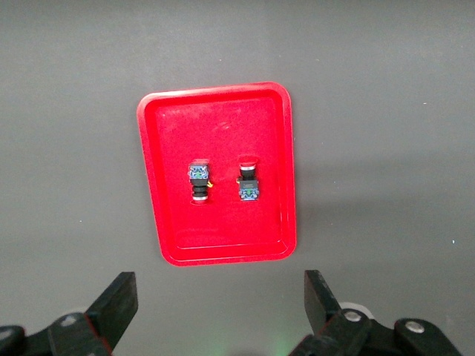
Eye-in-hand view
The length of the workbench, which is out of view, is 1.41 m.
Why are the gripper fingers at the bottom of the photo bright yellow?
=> The gripper fingers are not bright yellow; they are mainly black.
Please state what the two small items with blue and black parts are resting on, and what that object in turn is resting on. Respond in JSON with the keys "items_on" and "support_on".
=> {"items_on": "red tray", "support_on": "grey surface"}
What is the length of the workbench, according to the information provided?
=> The length of the workbench is 1.41 m.
From the fingertips, how far forward (along the gripper axis) is the red tray at pixel (x=223, y=133)? Tell me briefly.
=> Approx. 37.8 cm.
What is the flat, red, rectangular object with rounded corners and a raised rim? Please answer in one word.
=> Tray
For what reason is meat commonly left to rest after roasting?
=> Meat is left to rest so that it retains more of its juices when it is carved.
